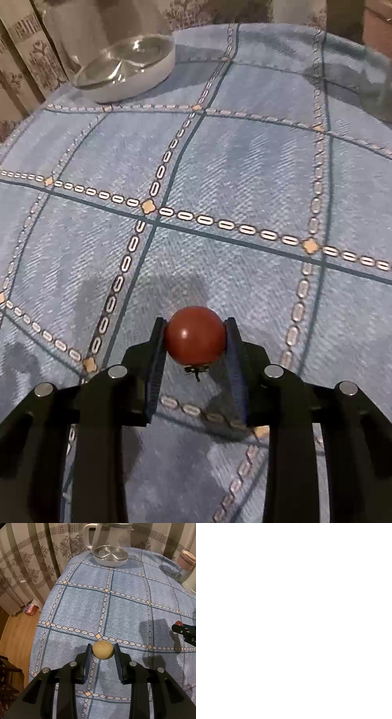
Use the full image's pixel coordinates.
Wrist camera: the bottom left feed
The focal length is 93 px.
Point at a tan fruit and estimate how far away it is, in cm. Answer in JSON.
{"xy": [103, 650], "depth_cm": 11.4}
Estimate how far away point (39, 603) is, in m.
0.892
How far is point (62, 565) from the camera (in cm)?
44.9
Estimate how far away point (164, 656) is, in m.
0.190
